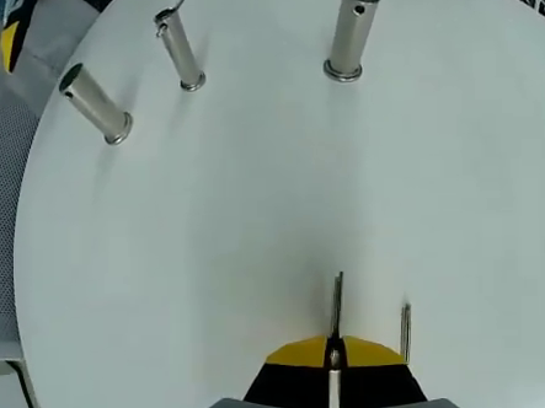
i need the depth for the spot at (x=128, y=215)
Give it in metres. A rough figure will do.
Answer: 0.14 m
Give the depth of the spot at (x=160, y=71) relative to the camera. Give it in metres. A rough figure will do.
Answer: 0.18 m
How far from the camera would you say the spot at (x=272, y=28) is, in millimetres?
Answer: 179 mm
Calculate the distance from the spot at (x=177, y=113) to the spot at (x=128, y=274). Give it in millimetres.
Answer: 105 mm
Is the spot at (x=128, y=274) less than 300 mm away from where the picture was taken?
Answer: Yes
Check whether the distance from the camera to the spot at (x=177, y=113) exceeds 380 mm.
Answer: No
